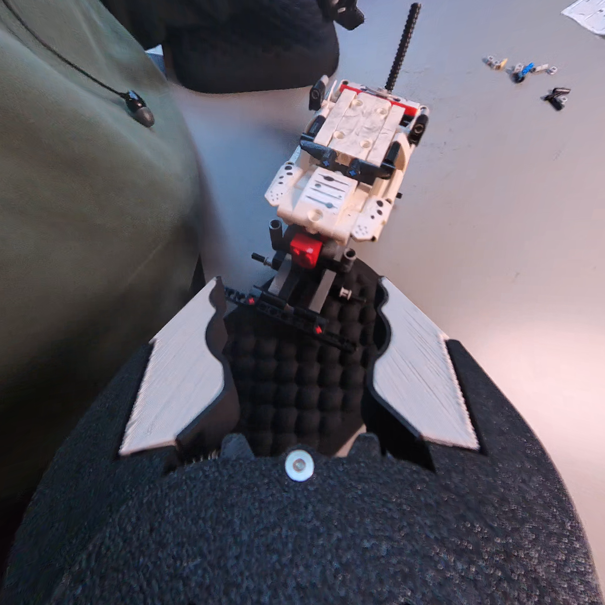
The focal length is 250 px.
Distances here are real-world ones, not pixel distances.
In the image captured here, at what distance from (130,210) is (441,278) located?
0.245m

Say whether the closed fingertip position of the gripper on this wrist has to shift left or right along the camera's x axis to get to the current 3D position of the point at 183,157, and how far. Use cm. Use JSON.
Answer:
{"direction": "left", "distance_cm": 10.1}

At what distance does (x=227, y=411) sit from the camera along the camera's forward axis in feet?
0.230

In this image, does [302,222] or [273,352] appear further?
[273,352]

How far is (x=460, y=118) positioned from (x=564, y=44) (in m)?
0.186

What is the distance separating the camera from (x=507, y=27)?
0.313 meters

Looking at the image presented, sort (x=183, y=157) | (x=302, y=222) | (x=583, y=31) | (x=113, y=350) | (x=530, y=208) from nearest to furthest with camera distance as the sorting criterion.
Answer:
(x=302, y=222), (x=113, y=350), (x=183, y=157), (x=530, y=208), (x=583, y=31)

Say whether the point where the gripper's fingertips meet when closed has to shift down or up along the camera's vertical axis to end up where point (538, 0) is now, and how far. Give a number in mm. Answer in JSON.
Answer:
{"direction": "up", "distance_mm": 375}

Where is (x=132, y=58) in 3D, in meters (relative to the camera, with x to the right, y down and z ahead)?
(-0.142, -0.204, 0.212)

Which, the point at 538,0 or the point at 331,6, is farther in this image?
the point at 538,0

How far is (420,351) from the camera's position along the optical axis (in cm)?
8.5

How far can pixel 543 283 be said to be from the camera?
22.5 centimetres

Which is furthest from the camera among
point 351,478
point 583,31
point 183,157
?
point 583,31

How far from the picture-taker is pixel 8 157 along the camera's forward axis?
12.9cm

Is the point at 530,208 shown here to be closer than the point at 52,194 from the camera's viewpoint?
No

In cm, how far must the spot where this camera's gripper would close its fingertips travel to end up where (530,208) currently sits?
25.2

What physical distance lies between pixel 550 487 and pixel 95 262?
23.0 cm

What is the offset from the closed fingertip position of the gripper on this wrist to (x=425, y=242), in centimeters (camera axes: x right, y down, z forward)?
(11.4, -4.1, 8.2)

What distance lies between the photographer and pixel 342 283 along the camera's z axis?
0.661 feet

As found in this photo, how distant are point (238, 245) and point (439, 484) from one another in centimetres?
21.9

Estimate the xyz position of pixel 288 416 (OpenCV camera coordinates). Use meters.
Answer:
(-0.009, 0.078, 0.175)

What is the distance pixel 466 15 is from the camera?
1.045ft

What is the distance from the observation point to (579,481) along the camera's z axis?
0.184 metres

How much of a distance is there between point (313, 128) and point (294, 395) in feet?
0.566

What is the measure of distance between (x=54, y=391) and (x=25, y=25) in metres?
0.205

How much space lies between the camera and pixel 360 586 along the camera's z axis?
38 mm

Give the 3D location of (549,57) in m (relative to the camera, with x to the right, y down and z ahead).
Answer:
(0.292, -0.290, 0.301)
